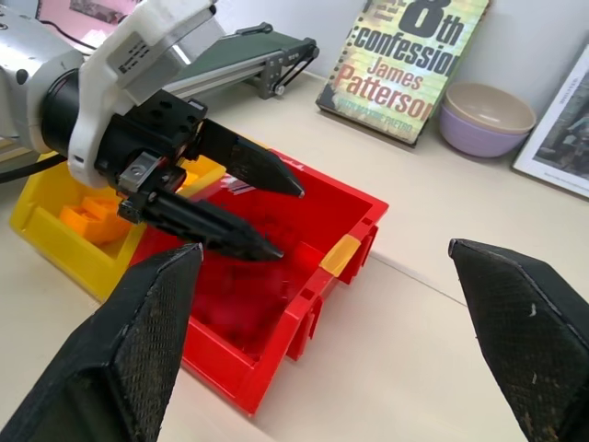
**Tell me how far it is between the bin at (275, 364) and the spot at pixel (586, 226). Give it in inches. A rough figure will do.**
Roughly 19 inches

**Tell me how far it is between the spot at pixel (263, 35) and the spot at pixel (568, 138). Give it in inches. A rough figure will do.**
Roughly 20 inches

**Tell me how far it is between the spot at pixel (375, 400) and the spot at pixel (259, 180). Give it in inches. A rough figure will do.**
Roughly 7 inches

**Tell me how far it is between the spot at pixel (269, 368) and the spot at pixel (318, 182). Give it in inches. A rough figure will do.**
Roughly 6 inches

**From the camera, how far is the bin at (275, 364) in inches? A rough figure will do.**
Roughly 8 inches

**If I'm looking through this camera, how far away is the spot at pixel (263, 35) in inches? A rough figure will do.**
Roughly 25 inches

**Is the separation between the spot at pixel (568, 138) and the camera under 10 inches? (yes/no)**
No

